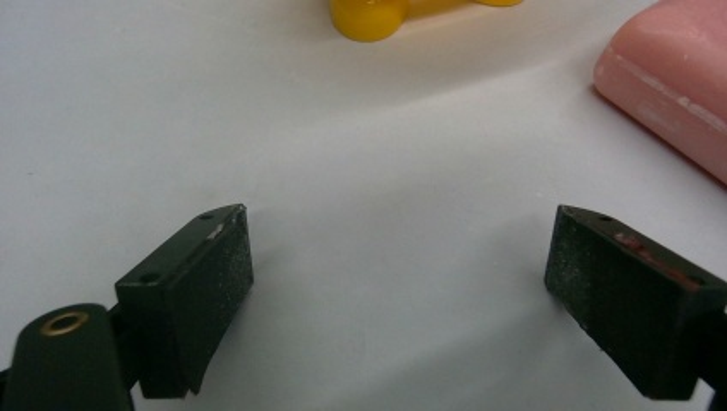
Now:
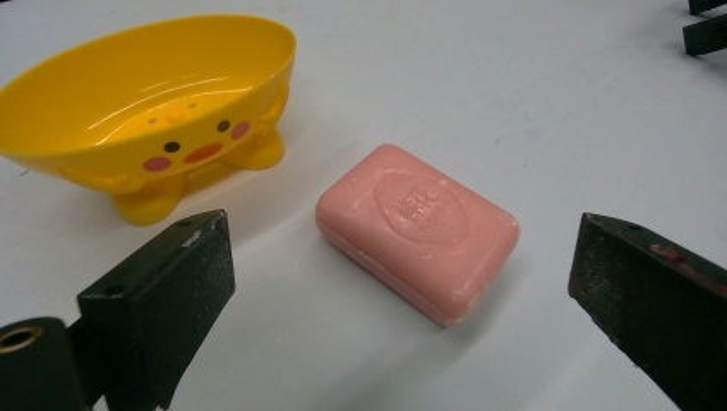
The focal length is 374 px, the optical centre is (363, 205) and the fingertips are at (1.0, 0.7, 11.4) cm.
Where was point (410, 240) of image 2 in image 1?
out of view
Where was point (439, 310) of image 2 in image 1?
out of view
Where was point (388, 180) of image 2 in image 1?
out of view
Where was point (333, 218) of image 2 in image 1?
[652, 45]
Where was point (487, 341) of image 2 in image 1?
out of view
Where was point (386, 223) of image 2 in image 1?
out of view
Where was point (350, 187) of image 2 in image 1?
[688, 7]
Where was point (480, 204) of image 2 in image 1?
out of view
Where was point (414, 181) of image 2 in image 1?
out of view
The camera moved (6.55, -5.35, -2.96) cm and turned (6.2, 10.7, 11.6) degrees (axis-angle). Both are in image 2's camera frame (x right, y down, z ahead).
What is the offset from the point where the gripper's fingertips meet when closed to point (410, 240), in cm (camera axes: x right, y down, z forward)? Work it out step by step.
Same point in image 1: out of view, so can't triangulate
Depth ≈ 14.6 cm
Right of the camera = (x - centre x) * depth / focal length = (410 - 363) * 14.6 / 374 = 1.8 cm
Down from the camera = (y - centre y) * depth / focal length = (240 - 205) * 14.6 / 374 = 1.4 cm
Offset = (right, down, depth) - fingertips = (1.8, 1.4, 14.6) - (1.0, 0.7, 11.4) = (0.8, 0.7, 3.2) cm
Would closing now pinch that exact spot? no
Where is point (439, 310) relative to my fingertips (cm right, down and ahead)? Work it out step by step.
Same point in image 1: out of view, so can't triangulate
Depth ≈ 14.2 cm
Right of the camera = (x - centre x) * depth / focal length = (439 - 363) * 14.2 / 374 = 2.9 cm
Down from the camera = (y - centre y) * depth / focal length = (310 - 205) * 14.2 / 374 = 4.0 cm
Offset = (right, down, depth) - fingertips = (2.9, 4.0, 14.2) - (1.0, 0.7, 11.4) = (1.9, 3.3, 2.8) cm
Would closing now pinch that exact spot? no
